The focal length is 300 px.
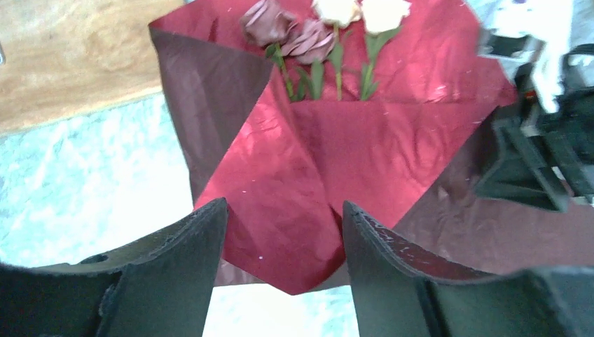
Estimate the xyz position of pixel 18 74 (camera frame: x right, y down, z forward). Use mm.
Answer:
(-255, -88, 275)

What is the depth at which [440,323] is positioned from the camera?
52mm

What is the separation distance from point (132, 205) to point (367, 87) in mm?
264

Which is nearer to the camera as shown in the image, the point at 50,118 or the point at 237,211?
the point at 237,211

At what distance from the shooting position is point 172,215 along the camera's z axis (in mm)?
302

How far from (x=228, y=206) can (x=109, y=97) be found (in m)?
0.212

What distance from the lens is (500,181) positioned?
27.0 centimetres

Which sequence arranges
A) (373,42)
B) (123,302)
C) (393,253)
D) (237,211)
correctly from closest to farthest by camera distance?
(123,302) → (393,253) → (237,211) → (373,42)

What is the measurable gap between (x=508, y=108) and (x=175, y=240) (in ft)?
0.820

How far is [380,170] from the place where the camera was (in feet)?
0.958

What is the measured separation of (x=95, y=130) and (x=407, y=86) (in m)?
0.318

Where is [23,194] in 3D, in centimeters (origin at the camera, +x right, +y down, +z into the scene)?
(-26.4, 2.4, 28.9)

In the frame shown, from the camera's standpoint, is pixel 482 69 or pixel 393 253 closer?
pixel 393 253

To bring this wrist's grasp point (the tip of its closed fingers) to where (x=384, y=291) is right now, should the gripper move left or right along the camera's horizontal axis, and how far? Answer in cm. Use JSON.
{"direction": "right", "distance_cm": 2.7}

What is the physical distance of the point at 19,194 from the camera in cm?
28.9

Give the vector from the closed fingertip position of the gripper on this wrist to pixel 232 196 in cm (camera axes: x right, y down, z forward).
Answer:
(-2.6, -0.4, 0.2)

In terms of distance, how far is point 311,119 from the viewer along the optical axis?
0.950ft

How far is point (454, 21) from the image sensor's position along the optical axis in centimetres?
31.7

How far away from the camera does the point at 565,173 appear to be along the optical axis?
22.2 cm

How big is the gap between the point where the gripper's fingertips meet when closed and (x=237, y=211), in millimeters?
23

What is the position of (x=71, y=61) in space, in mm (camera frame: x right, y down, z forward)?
(-210, -101, 279)

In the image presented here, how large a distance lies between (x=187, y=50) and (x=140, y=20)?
0.061 metres

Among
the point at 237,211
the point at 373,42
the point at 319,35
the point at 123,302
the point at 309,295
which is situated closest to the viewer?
the point at 123,302

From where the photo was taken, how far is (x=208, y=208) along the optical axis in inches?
4.87

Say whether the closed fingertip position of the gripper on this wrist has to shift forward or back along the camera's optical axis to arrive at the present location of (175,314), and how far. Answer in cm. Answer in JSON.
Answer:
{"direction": "back", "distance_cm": 6.6}

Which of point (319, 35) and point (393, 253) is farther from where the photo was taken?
point (319, 35)

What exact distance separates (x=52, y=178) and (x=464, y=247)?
0.430 metres
